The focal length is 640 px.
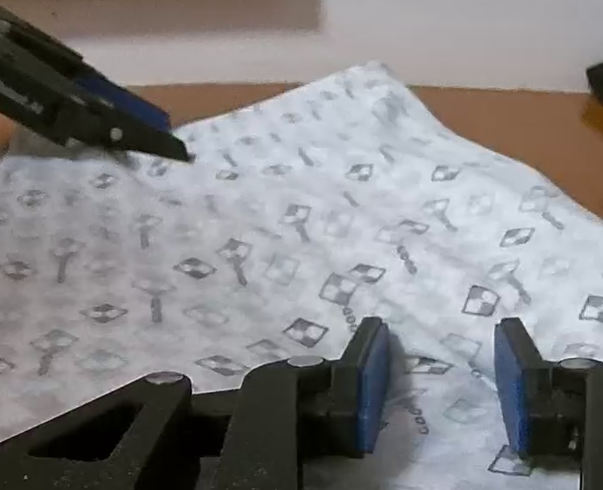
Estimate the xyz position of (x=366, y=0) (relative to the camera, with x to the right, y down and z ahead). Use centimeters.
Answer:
(4.6, -18.5, 47.0)

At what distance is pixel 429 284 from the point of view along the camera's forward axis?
0.555 ft

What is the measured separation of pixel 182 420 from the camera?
0.282 feet

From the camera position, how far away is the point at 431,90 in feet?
1.591

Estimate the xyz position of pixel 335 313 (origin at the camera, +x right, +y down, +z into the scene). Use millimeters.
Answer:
(8, 17, 164)

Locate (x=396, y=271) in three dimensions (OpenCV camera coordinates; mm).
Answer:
(26, 7, 176)

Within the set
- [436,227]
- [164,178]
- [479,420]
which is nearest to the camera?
[479,420]

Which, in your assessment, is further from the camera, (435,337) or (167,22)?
(167,22)

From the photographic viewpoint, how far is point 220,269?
182mm

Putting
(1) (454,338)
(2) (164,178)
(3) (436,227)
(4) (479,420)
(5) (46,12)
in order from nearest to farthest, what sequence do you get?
(4) (479,420), (1) (454,338), (3) (436,227), (2) (164,178), (5) (46,12)

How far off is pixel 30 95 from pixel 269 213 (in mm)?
112

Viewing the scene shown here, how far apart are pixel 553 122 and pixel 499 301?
305mm

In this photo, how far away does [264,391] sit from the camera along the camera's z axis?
0.090 meters

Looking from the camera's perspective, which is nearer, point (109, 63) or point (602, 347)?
point (602, 347)

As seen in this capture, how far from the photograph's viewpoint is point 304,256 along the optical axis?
18.7 cm

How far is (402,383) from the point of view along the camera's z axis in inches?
5.49

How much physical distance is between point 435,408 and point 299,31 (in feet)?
1.317

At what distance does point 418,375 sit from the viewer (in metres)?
0.141

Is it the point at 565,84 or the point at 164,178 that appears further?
the point at 565,84

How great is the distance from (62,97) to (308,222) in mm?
116

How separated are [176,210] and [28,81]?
87mm

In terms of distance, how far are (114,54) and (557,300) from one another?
42.6cm

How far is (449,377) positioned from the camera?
0.139m
